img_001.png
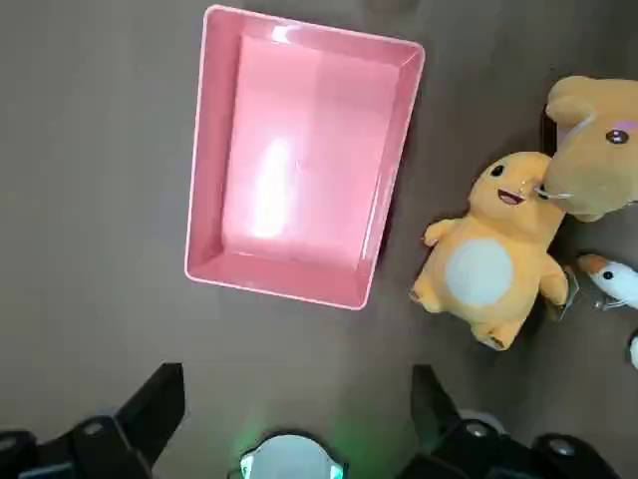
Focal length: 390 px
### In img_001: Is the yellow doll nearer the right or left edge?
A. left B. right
B

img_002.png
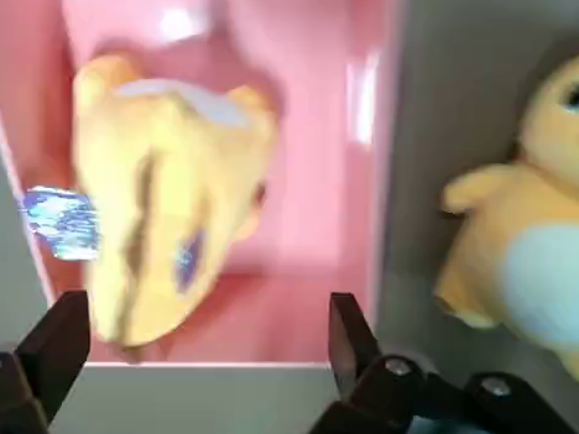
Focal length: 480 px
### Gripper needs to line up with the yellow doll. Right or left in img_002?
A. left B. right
A

